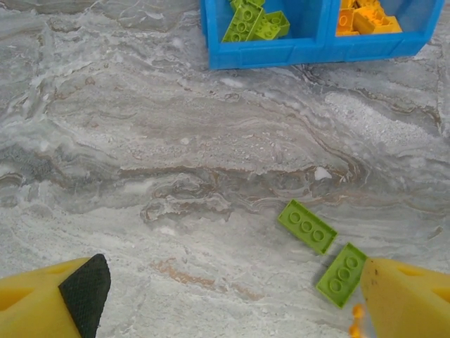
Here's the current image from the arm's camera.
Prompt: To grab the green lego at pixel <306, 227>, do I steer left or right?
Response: right

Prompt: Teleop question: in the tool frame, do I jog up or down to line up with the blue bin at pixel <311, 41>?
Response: up

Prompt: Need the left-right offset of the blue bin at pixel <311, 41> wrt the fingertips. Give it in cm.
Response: 10.4 to the right

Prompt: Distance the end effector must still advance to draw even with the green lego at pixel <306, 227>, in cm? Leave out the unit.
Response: 18.7

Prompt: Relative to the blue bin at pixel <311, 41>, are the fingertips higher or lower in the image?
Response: lower

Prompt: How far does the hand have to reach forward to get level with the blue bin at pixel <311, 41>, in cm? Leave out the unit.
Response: 33.0

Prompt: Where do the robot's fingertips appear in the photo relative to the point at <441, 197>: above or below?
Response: below

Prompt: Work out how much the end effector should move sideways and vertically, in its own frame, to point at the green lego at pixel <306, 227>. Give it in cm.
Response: 8.6 to the right, 12.3 down

